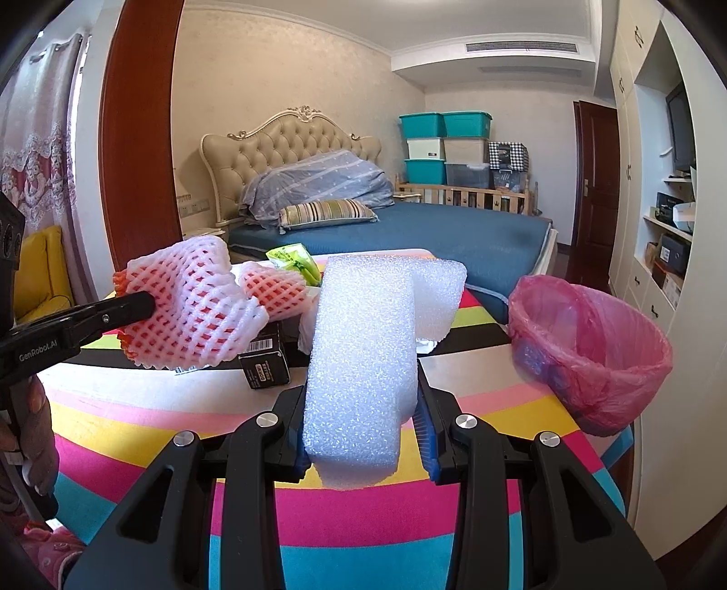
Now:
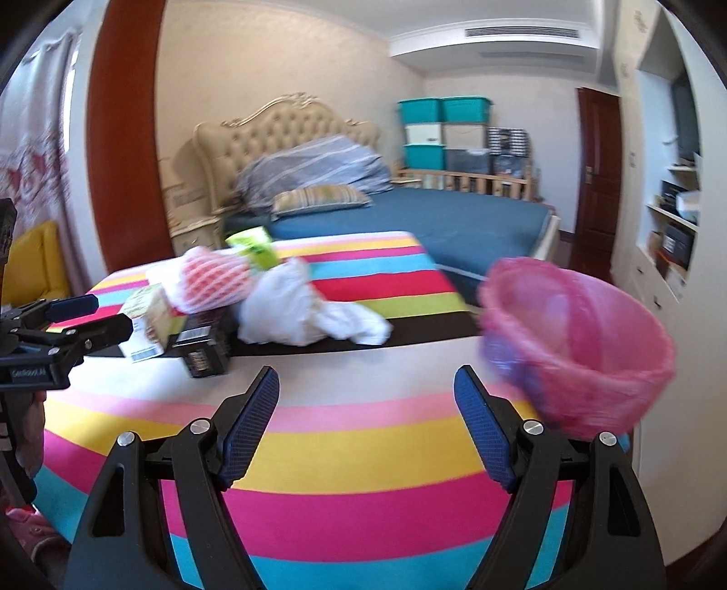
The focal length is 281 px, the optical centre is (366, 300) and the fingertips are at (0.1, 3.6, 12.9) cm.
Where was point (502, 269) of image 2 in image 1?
[524, 286]
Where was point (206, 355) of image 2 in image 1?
[269, 366]
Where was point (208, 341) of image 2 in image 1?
[277, 353]
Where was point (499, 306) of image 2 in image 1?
[527, 318]
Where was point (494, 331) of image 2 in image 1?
[524, 339]
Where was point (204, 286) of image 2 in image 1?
[268, 300]
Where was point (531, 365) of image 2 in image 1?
[558, 365]
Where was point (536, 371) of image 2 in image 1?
[562, 369]
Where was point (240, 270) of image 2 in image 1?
[301, 285]
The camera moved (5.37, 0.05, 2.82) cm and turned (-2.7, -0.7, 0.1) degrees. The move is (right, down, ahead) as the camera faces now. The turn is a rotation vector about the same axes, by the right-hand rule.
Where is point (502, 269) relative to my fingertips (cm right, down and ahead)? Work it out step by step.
Same point in image 1: (524, 286)
Lens distortion: too large to triangulate
Estimated depth: about 28.6 cm
Right of the camera: about 15.2 cm
Down from the camera: about -3.4 cm
From the fingertips = (right, down, depth) - fingertips = (15.2, -3.4, 28.6) - (0.1, 3.6, 12.9) = (15.1, -7.0, 15.7) cm
Between the fingers? no
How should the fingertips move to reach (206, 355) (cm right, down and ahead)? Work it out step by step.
Same point in image 1: (269, 366)
Lens distortion: too large to triangulate
Estimated depth: about 20.1 cm
Right of the camera: about -13.2 cm
Down from the camera: about 4.5 cm
From the fingertips = (right, down, depth) - fingertips = (-13.2, 4.5, 20.1) - (0.1, 3.6, 12.9) = (-13.3, 0.9, 7.2) cm
Between the fingers? no
